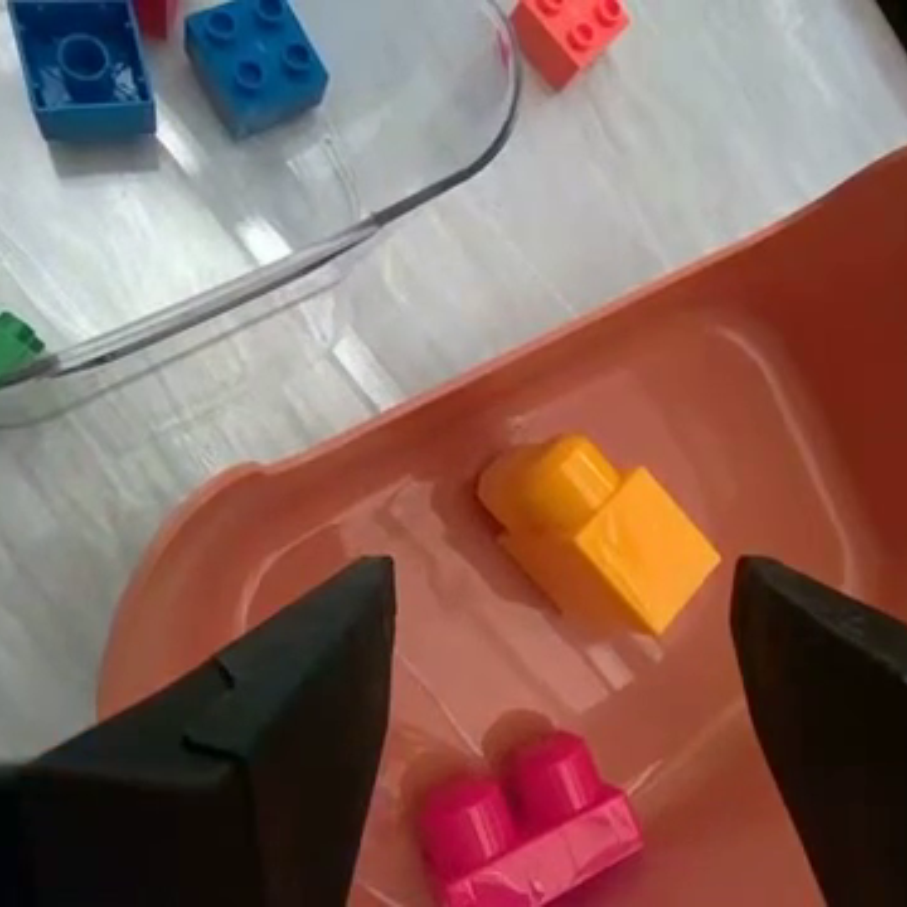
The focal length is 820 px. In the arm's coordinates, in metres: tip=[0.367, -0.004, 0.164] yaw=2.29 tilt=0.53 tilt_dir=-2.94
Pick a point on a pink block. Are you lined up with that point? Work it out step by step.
Pink block: pixel (527, 807)
Where the gripper would land: (392, 559)
Error right in the picture ~ 0.047 m
Error up in the picture ~ -0.083 m
Picture right, in the arm's axes = (cos(yaw), sin(yaw)) = (cos(2.29), sin(2.29)) = (-0.659, 0.752)
Picture up, in the arm's axes = (-sin(yaw), cos(yaw)) = (-0.752, -0.659)
Move = error right * picture right + error up * picture up = 0.047 * (-0.659, 0.752) + (-0.083) * (-0.752, -0.659) = (0.031, 0.090) m
Goal = tip + move = (0.367, -0.004) + (0.031, 0.090) = (0.398, 0.086) m
Distance to move = sqrt(0.031**2 + 0.090**2) = 0.095 m
Lined up (within 0.02 m)? 0.095 >= 0.02, so no
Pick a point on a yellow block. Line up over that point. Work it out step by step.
Yellow block: pixel (600, 535)
Where the gripper would land: (392, 559)
Error right in the picture ~ 0.051 m
Error up in the picture ~ 0.008 m
Picture right, in the arm's axes = (cos(yaw), sin(yaw)) = (cos(2.29), sin(2.29)) = (-0.659, 0.752)
Picture up, in the arm's axes = (-sin(yaw), cos(yaw)) = (-0.752, -0.659)
Move = error right * picture right + error up * picture up = 0.051 * (-0.659, 0.752) + 0.008 * (-0.752, -0.659) = (-0.040, 0.033) m
Goal = tip + move = (0.367, -0.004) + (-0.040, 0.033) = (0.327, 0.029) m
Distance to move = sqrt((-0.040)**2 + 0.033**2) = 0.052 m
Already lined up (within 0.02 m)? 0.052 >= 0.02, so no
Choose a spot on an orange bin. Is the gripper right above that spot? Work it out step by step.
Orange bin: pixel (880, 379)
Where the gripper would land: (392, 559)
Error right in the picture ~ 0.178 m
Error up in the picture ~ 0.068 m
Picture right, in the arm's axes = (cos(yaw), sin(yaw)) = (cos(2.29), sin(2.29)) = (-0.659, 0.752)
Picture up, in the arm's axes = (-sin(yaw), cos(yaw)) = (-0.752, -0.659)
Move = error right * picture right + error up * picture up = 0.178 * (-0.659, 0.752) + 0.068 * (-0.752, -0.659) = (-0.168, 0.089) m
Goal = tip + move = (0.367, -0.004) + (-0.168, 0.089) = (0.199, 0.085) m
Distance to move = sqrt((-0.168)**2 + 0.089**2) = 0.190 m
Lined up (within 0.02 m)? 0.190 >= 0.02, so no
